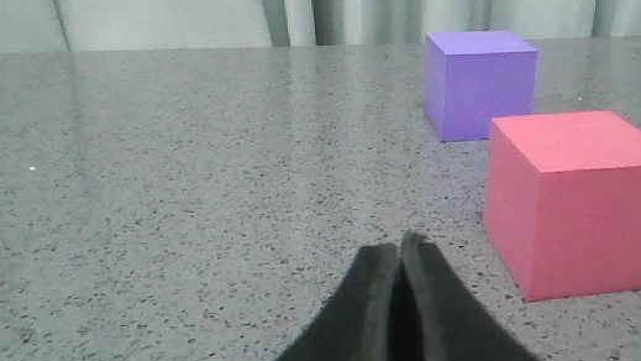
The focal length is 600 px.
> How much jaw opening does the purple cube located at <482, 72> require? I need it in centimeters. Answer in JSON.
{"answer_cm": 7.7}
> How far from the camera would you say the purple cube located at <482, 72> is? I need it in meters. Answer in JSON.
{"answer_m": 0.387}
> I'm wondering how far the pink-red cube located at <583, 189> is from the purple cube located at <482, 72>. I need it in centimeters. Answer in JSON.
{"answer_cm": 16.7}
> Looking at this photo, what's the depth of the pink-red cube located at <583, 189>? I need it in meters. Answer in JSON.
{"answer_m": 0.233}
